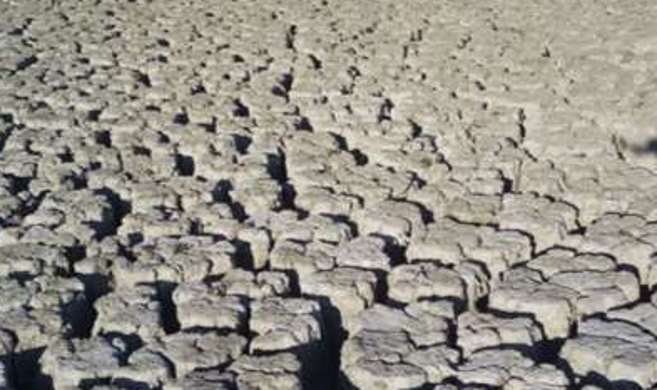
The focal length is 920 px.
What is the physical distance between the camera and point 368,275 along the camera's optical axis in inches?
96.2

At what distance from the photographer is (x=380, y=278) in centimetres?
248

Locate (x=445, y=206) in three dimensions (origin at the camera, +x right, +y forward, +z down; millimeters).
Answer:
(367, 2904, 37)

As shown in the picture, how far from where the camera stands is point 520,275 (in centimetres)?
242

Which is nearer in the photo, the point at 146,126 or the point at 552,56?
the point at 146,126

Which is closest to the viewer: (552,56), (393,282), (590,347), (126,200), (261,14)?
(590,347)

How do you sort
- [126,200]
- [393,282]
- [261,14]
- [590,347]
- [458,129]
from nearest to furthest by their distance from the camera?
1. [590,347]
2. [393,282]
3. [126,200]
4. [458,129]
5. [261,14]

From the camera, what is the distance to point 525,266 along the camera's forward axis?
97.6 inches

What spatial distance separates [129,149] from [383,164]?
992 millimetres

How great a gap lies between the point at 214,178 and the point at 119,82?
1.55 metres

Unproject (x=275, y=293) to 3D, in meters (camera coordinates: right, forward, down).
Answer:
(-0.14, 2.40, 0.26)

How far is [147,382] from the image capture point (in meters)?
2.01

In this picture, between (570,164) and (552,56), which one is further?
(552,56)

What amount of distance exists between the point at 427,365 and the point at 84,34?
4.35 metres

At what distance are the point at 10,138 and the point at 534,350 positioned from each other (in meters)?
2.48

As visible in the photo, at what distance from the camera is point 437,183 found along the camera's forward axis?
10.2 ft

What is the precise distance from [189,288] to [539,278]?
0.91 m

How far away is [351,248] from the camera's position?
2613 mm

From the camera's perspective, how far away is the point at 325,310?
2.33m

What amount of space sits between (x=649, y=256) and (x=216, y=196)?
4.52 feet

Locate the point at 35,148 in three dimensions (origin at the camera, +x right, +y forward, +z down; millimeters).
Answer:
(-1144, 3602, -183)

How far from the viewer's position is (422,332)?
217 cm

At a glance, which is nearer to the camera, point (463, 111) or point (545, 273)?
point (545, 273)
